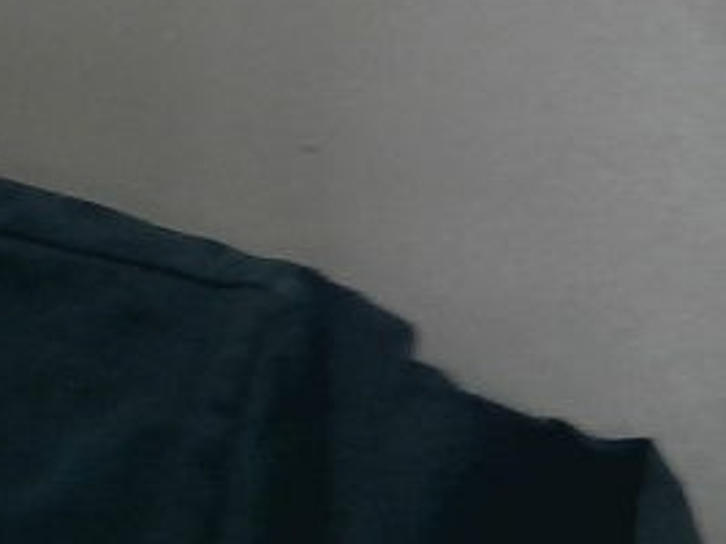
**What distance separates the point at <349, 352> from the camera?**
28.0 centimeters

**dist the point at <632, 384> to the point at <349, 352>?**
6.3 centimeters

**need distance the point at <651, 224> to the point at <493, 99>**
5.1 centimeters

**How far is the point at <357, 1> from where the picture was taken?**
32.8 centimeters

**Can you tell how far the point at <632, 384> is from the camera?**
27.5 centimeters

